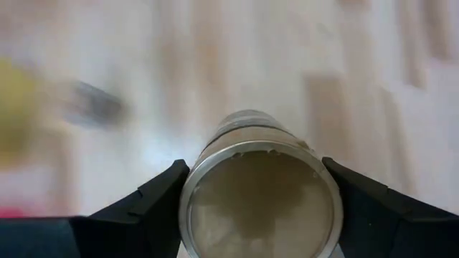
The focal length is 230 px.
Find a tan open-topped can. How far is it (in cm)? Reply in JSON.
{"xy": [262, 205], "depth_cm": 8.3}
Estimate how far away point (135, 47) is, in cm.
26.5
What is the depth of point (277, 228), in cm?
8.4
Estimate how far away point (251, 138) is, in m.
0.081
